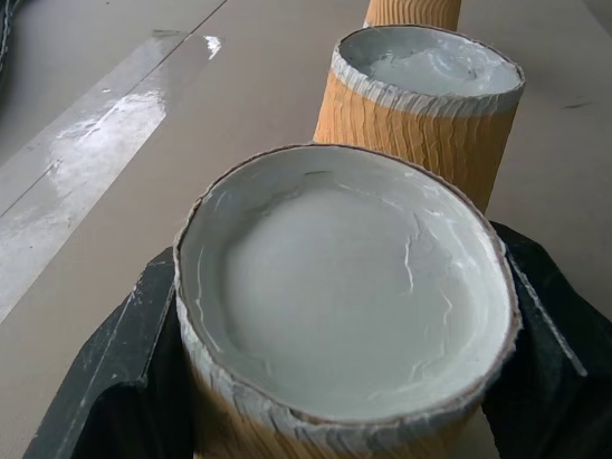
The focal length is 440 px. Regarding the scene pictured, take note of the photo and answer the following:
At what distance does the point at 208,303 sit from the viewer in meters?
0.066

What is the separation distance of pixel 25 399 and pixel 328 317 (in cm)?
11.3

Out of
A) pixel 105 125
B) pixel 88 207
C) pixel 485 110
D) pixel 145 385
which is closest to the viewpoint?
pixel 145 385

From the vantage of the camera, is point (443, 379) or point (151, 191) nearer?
point (443, 379)

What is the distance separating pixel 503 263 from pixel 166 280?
0.054 m

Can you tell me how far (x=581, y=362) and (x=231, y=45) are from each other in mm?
317

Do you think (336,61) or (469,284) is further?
(336,61)

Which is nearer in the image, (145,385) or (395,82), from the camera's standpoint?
(145,385)

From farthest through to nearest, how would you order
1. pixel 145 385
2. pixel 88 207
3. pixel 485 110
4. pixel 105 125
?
pixel 105 125 → pixel 88 207 → pixel 485 110 → pixel 145 385

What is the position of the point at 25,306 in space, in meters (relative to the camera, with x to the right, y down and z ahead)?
(-0.098, 0.027, 0.151)

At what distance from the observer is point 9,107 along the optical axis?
0.242 m

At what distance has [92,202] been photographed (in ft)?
0.624

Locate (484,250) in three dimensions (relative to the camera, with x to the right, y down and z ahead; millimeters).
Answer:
(29, 3, 73)

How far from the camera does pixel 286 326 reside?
66 mm

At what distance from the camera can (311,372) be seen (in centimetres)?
6.2

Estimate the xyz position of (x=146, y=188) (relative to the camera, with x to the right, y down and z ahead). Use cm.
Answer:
(-7.2, -1.9, 19.9)

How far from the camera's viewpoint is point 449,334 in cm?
6.7

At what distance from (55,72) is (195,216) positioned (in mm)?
267

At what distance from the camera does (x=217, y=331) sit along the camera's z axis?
0.207 feet

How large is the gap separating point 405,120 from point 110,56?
270 millimetres

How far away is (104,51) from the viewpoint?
0.299 meters

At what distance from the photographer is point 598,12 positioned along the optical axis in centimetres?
42.5

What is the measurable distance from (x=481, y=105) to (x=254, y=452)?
0.082 metres
